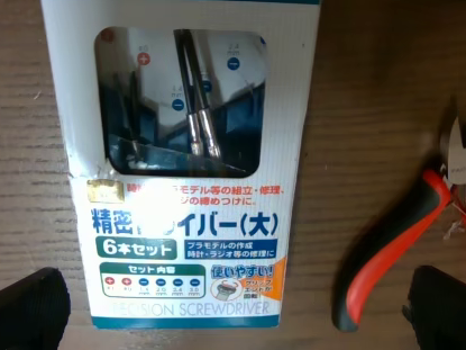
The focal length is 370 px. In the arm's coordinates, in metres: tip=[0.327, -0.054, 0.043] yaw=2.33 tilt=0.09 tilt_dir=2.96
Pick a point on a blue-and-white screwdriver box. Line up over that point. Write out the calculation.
Blue-and-white screwdriver box: pixel (183, 233)
Going straight down, the gripper lands at: (224, 229)
Offset right in the picture ~ -0.014 m
Offset up in the picture ~ -0.002 m
Picture right, in the arm's axes = (cos(yaw), sin(yaw)) = (cos(2.33), sin(2.33)) = (-0.688, 0.725)
Picture up, in the arm's axes = (-sin(yaw), cos(yaw)) = (-0.725, -0.688)
Move = offset right * picture right + offset up * picture up = -0.014 * (-0.688, 0.725) + (-0.002) * (-0.725, -0.688) = (0.011, -0.009) m
New position = tip + move = (0.327, -0.054) + (0.011, -0.009) = (0.338, -0.063) m
Length of the move = sqrt(0.011**2 + (-0.009)**2) = 0.014 m
Lined up before the move (within 0.02 m)? 0.014 < 0.02, so yes
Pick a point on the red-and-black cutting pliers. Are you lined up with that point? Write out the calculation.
Red-and-black cutting pliers: pixel (385, 242)
Going straight down, the gripper lands at: (224, 229)
Offset right in the picture ~ 0.067 m
Offset up in the picture ~ -0.017 m
Picture right, in the arm's axes = (cos(yaw), sin(yaw)) = (cos(2.33), sin(2.33)) = (-0.688, 0.725)
Picture up, in the arm's axes = (-sin(yaw), cos(yaw)) = (-0.725, -0.688)
Move = offset right * picture right + offset up * picture up = 0.067 * (-0.688, 0.725) + (-0.017) * (-0.725, -0.688) = (-0.034, 0.060) m
New position = tip + move = (0.327, -0.054) + (-0.034, 0.060) = (0.293, 0.006) m
Length of the move = sqrt((-0.034)**2 + 0.060**2) = 0.069 m
Lined up (within 0.02 m)? 0.069 >= 0.02, so no
